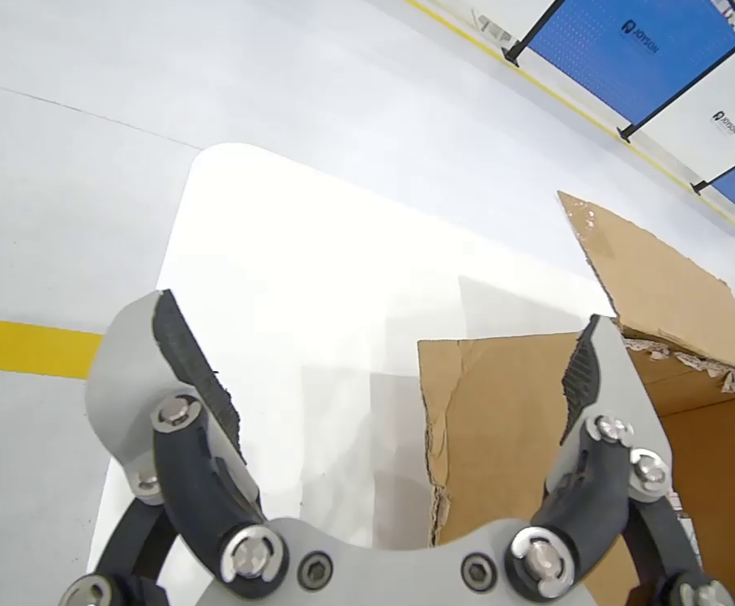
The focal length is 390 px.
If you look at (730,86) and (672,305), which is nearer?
(672,305)

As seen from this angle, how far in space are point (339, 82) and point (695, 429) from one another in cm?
165.4

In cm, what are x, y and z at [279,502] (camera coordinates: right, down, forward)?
(-5.5, 12.5, 24.5)

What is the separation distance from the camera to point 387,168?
1.496m

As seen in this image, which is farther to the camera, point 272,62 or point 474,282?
point 272,62

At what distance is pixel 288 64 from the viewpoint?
1.481 meters

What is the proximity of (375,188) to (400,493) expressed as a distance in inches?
49.64

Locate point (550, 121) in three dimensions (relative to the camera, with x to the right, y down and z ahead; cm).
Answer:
(123.7, -123.3, 250.3)

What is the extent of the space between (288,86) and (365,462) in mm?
1493

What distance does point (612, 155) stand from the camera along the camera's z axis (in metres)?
2.816

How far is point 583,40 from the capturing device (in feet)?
8.321

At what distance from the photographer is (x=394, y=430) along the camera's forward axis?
1.000 ft

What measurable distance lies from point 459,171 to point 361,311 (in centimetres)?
157.6

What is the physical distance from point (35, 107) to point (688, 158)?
4.503 meters

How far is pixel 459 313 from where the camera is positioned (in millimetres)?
397

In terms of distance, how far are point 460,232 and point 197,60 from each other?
1280mm

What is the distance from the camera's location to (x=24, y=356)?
764mm

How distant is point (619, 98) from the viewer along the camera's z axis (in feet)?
9.476

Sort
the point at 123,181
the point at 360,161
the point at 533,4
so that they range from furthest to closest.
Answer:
1. the point at 533,4
2. the point at 360,161
3. the point at 123,181

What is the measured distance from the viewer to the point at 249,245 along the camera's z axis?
1.024 ft

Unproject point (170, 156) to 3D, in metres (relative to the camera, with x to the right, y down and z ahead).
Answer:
(-0.541, -0.402, 1.084)

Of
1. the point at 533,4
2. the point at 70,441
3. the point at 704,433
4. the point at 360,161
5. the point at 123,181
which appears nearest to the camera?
the point at 704,433
